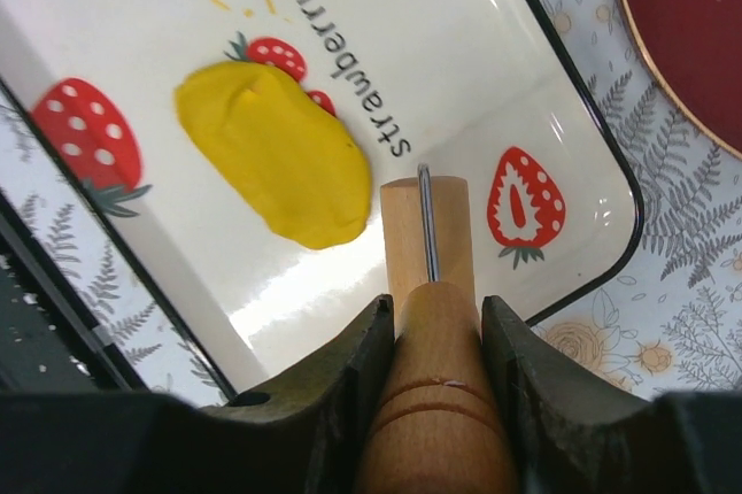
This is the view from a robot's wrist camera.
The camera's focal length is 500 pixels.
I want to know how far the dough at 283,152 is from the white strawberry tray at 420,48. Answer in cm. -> 9.7 cm
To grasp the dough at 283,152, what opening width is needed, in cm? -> 6.8 cm
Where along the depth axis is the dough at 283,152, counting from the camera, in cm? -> 28.1 cm
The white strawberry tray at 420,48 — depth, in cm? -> 27.8 cm
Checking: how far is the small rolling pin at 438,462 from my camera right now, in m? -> 0.088 m
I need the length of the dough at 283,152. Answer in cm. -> 12.4 cm
